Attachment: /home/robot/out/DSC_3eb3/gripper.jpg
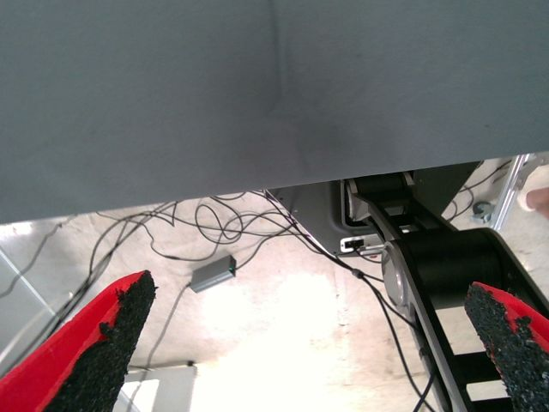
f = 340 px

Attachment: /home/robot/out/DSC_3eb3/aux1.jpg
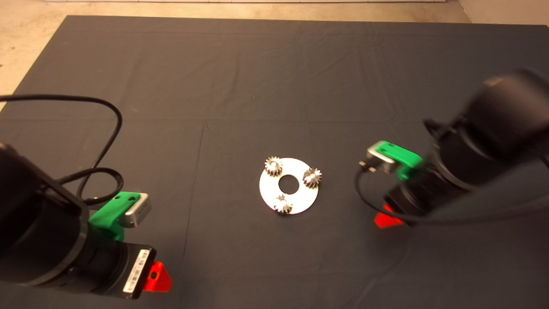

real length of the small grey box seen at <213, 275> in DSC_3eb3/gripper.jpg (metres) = 0.2
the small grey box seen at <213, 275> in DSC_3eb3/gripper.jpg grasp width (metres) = 0.1
